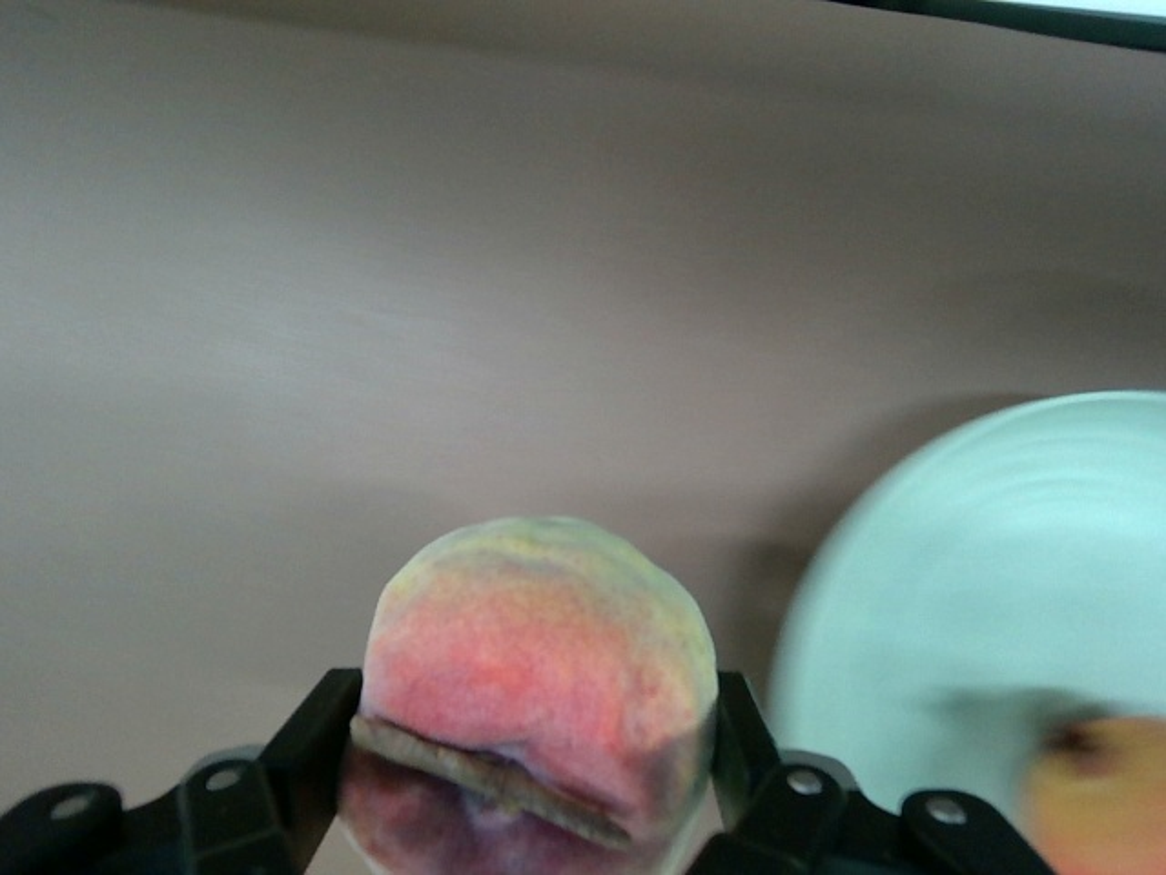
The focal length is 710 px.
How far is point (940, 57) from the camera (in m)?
0.27
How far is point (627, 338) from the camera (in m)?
0.27
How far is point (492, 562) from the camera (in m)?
0.13
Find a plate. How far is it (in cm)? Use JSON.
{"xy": [977, 609], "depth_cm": 25.9}
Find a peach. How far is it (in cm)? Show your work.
Pixel: (540, 693)
Edge pixels: (361, 696), (715, 696)
Size in pixels = 715 - 361 = 354 px
Actual size ≈ 6.4 cm
Distance from the camera = focal length · actual size / size in pixels = 710 · 6.4 / 354 = 12.8 cm
